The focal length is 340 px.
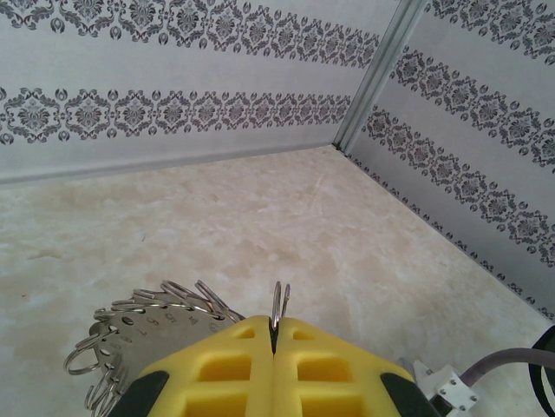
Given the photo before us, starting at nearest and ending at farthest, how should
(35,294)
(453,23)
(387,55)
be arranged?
(35,294) < (453,23) < (387,55)

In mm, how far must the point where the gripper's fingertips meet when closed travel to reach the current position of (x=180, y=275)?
309

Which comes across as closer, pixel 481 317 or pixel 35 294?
pixel 35 294

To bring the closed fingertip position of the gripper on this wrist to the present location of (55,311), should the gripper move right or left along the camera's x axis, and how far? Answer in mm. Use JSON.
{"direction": "left", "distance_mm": 198}

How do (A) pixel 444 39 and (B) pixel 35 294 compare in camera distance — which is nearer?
(B) pixel 35 294

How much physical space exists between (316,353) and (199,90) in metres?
0.510

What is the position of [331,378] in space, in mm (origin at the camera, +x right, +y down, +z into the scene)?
(13, 36, 73)

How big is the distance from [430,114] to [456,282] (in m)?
0.351

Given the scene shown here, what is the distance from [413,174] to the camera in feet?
2.453

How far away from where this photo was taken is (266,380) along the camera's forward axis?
62mm

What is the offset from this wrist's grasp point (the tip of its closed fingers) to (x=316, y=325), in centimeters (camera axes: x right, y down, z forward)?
(5.0, 9.6, 29.5)

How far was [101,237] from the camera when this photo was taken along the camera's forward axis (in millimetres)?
387

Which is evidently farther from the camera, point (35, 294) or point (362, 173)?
point (362, 173)

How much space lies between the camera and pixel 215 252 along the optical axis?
0.425 meters

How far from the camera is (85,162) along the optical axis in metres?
0.476

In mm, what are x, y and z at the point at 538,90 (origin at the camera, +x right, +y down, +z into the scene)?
(443, -199, 559)

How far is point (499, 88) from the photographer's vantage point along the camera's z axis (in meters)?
0.598

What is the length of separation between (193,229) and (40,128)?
223mm

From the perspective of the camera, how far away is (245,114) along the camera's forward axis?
61.1 cm

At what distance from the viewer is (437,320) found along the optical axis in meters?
0.457

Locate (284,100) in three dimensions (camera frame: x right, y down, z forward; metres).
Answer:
(0.023, -0.211, 0.650)

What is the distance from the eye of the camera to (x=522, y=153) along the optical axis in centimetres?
59.1

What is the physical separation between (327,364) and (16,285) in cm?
34.9

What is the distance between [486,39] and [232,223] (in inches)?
21.81

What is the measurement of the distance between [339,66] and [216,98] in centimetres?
28.5

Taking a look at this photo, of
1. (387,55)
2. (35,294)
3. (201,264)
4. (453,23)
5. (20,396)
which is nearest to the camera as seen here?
(20,396)

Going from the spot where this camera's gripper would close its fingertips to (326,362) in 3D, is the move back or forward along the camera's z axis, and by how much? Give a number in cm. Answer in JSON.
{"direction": "back", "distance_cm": 2.2}
